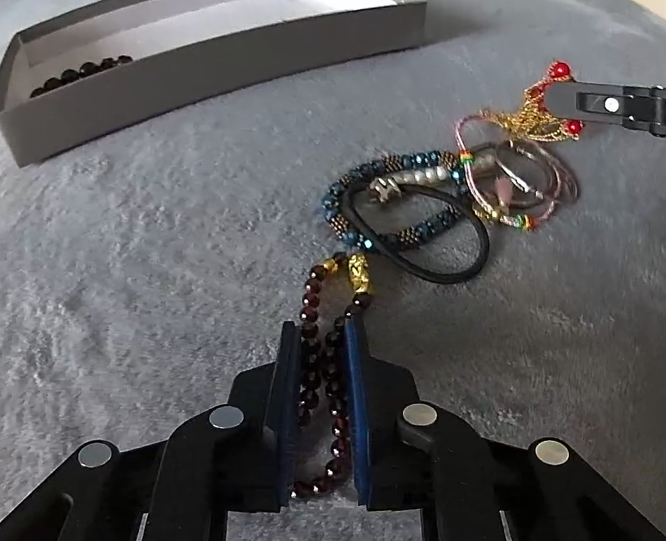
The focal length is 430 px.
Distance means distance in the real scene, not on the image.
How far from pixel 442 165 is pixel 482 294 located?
6.6 centimetres

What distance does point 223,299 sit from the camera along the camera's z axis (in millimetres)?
142

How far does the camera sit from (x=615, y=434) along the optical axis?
109mm

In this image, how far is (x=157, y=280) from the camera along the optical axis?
0.479 ft

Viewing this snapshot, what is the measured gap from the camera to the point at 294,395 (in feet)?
0.285

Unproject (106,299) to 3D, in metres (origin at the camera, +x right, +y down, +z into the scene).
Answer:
(-0.081, 0.012, 0.139)

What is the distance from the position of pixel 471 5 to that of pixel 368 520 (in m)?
0.476

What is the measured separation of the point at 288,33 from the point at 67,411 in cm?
22.1

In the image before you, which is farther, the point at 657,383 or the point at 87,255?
the point at 87,255

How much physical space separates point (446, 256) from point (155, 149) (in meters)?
0.146

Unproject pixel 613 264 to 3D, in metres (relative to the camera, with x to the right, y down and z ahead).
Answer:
(0.119, 0.000, 0.155)

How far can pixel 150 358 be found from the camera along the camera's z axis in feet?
0.415

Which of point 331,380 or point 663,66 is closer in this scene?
point 331,380

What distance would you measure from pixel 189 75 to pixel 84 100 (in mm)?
60

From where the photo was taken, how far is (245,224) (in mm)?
165

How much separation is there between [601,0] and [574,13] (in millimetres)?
160

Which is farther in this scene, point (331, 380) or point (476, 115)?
point (476, 115)

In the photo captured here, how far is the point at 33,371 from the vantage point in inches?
4.65

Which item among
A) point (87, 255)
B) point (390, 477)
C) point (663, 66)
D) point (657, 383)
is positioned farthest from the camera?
point (663, 66)

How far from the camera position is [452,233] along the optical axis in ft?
0.543

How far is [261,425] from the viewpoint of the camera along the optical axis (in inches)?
3.03

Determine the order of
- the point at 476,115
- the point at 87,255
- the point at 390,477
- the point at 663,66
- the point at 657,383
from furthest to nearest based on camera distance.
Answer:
the point at 663,66, the point at 476,115, the point at 87,255, the point at 657,383, the point at 390,477

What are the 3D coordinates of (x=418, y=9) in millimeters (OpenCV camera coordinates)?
(62, -183, 261)
